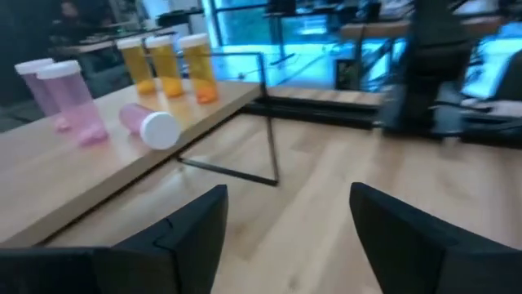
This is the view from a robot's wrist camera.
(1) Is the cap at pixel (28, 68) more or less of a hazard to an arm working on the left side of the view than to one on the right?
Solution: More
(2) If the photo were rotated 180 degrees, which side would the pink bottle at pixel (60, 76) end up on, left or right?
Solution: Right
